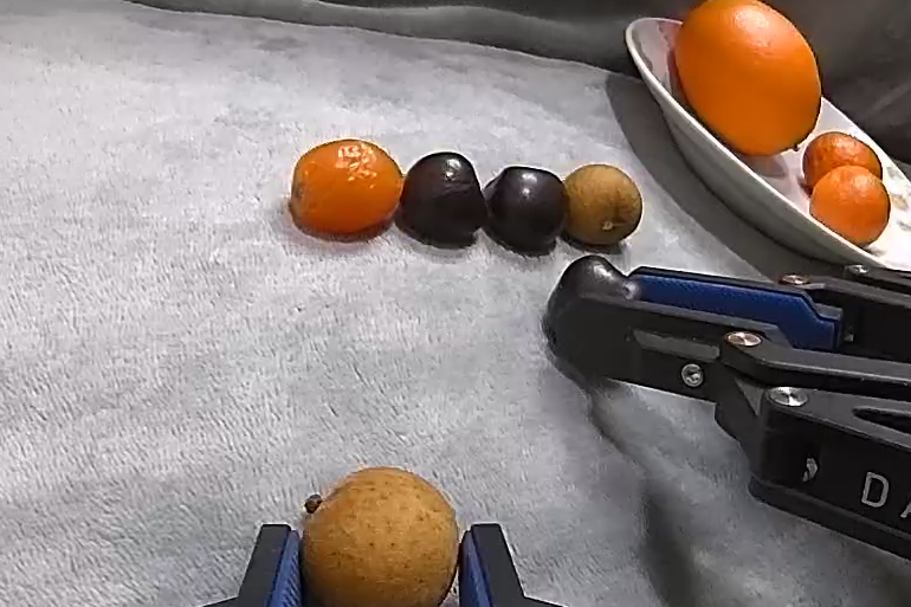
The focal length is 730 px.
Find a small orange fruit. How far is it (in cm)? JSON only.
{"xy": [346, 183], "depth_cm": 17.5}
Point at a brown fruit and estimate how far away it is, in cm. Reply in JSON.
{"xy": [385, 536], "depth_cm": 11.0}
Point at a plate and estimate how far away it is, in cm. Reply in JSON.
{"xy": [760, 183], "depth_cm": 21.7}
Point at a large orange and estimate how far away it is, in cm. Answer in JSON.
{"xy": [740, 56], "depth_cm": 26.0}
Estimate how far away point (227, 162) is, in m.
0.189
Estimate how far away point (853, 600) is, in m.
0.149
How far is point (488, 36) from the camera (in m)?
0.297
